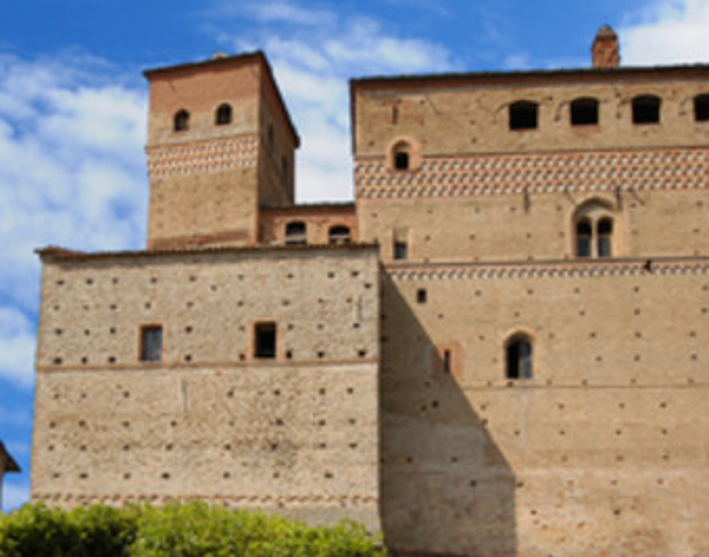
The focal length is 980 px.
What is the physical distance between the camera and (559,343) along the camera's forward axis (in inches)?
1134

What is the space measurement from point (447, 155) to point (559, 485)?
34.7 ft

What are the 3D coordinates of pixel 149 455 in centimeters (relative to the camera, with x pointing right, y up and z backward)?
(-542, -468, -2558)

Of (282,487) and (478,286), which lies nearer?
(282,487)

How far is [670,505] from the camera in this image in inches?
1076

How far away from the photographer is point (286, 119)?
1426 inches

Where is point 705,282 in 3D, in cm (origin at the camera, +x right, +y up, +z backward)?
(1039, -15, -2927)

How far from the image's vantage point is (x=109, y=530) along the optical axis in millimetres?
9661

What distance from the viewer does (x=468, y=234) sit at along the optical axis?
30.0 meters

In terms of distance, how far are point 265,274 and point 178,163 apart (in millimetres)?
7473

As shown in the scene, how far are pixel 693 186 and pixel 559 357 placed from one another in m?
6.80

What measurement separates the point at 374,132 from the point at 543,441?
10.9m

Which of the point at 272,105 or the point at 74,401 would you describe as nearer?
the point at 74,401

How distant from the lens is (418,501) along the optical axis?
27.4m

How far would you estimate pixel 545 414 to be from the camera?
28.2 m

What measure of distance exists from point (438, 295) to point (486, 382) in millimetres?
2989

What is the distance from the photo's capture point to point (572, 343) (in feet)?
94.5

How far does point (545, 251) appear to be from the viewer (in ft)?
97.6

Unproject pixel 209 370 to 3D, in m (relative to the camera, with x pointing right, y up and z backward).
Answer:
(-3.90, -2.48, -26.28)

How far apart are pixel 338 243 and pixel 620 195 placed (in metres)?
9.24

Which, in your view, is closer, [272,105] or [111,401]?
[111,401]
